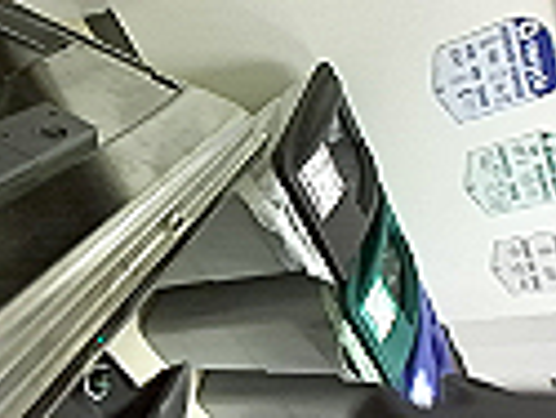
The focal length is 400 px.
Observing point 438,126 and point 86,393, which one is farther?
point 438,126

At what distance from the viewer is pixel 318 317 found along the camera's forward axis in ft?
2.773

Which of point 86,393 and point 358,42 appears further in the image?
point 358,42

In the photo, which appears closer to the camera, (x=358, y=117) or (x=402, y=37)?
(x=402, y=37)

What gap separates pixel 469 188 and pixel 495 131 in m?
0.177

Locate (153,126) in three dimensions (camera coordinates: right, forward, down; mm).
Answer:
(-161, 513, -107)

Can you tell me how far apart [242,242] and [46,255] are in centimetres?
52.0

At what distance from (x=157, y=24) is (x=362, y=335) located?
107.9cm

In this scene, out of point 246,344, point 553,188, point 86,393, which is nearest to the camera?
point 86,393

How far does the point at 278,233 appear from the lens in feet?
2.333

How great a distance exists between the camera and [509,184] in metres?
1.146

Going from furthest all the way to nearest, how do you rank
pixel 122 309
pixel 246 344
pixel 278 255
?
pixel 246 344, pixel 278 255, pixel 122 309

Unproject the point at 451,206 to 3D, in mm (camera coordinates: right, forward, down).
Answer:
(509, 1233, -7)

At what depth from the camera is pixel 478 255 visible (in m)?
1.288

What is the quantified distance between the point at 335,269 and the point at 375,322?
15.6 cm

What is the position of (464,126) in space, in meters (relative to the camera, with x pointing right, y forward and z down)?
(0.490, 1.103, -0.217)

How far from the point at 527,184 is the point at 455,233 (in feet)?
0.770

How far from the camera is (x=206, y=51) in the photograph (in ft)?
4.047

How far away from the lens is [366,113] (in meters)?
1.170

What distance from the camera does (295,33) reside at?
111.9 centimetres

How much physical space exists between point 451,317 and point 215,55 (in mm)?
1176

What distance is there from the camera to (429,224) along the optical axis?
4.219 ft

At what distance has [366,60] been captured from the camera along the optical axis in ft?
3.596
